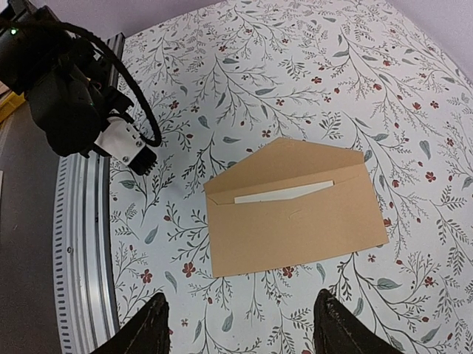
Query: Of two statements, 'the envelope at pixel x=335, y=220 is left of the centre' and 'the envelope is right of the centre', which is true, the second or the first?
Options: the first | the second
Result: the second
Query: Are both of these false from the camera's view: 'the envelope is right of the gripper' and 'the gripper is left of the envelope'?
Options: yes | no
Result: no
